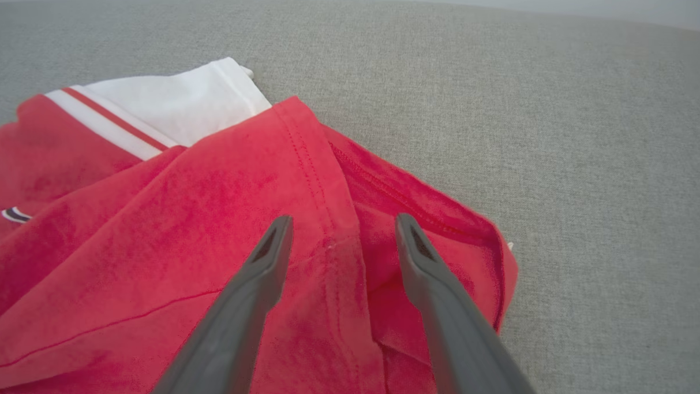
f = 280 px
Query: Guess how far the red hem located at (330, 205) is from the lens. Answer in a sentence.
Result: I'd estimate 13.7 centimeters.
Query: depth from camera for the point at (581, 272)
Tell me briefly.
Result: Maybe 13.7 centimeters.
Query: depth of the point at (543, 222) relative to the point at (551, 371), how much more
Tell me briefly.
Result: Around 2.6 centimeters deeper.
